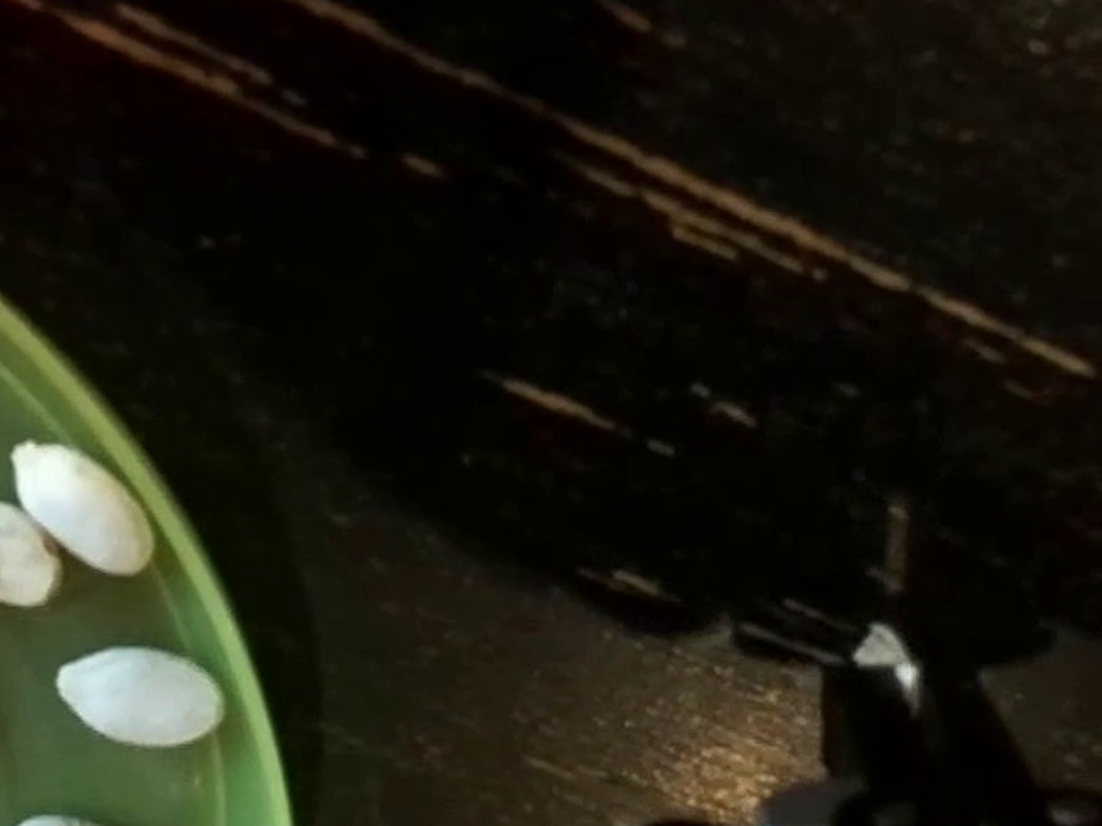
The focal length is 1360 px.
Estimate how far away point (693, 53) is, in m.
0.150
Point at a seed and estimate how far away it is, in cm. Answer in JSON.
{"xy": [140, 694], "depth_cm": 17.0}
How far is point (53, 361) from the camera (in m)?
0.148
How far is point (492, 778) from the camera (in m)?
0.182
